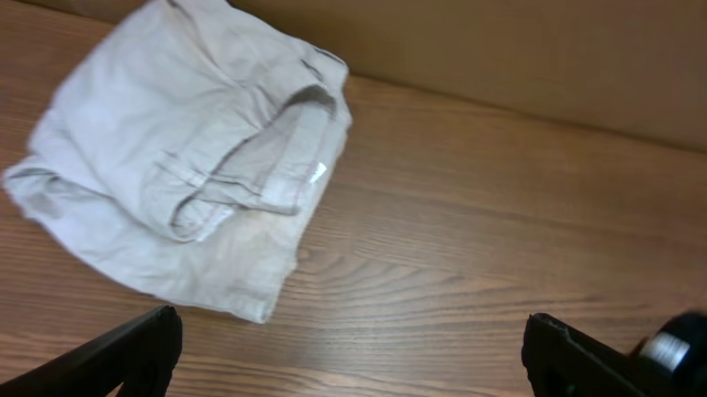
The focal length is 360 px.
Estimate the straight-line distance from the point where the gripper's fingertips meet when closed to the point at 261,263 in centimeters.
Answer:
25.6

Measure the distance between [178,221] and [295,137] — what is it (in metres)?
0.139

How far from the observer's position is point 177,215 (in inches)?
13.19

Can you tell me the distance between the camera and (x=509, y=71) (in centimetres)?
45.0

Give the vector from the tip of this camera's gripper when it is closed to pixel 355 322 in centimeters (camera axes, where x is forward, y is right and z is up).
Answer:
(29.5, 0.1, -10.1)

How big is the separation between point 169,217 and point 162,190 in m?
0.027

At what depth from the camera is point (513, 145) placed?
50.9cm

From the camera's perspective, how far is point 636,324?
446mm

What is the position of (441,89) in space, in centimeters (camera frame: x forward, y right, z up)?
(50.9, 12.3, 15.6)

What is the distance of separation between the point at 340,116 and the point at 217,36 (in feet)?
0.500

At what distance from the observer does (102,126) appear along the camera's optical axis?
13.16 inches

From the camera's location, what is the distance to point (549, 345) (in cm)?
8.3

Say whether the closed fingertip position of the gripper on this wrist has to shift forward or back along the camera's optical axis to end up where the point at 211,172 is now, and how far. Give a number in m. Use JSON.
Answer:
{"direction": "forward", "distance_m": 0.235}

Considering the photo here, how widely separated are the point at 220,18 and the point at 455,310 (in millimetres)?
402

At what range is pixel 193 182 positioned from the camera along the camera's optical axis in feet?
1.061

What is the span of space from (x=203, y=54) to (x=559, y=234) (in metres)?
0.473

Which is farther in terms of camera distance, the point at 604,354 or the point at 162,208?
the point at 162,208

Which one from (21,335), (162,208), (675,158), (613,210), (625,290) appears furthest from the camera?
(675,158)

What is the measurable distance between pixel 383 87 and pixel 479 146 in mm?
157

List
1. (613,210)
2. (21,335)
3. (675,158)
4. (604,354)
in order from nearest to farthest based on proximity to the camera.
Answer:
(604,354)
(21,335)
(613,210)
(675,158)

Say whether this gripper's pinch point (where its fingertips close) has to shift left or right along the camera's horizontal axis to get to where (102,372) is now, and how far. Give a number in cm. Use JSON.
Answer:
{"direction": "left", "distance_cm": 4.7}

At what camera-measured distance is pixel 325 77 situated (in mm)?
383

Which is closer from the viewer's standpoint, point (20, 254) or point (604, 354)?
point (604, 354)

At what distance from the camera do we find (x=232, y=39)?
350 millimetres

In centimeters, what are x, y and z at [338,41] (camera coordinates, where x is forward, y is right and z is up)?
(44.5, -2.0, 19.7)

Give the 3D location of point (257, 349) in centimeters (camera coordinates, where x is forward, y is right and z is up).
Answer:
(36.6, -9.9, -15.3)
